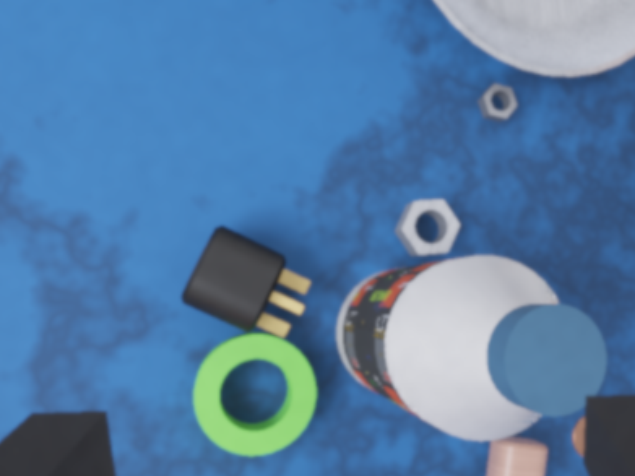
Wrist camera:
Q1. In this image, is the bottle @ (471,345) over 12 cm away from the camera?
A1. Yes

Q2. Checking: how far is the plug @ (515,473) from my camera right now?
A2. The camera is 32.5 cm from the plug @ (515,473).

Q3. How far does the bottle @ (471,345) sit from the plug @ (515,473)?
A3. It's about 15.4 cm.

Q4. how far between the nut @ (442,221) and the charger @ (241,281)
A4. approx 10.8 cm

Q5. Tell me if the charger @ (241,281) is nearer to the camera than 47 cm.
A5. Yes

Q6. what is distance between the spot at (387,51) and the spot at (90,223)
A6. Somewhere around 16.4 cm.

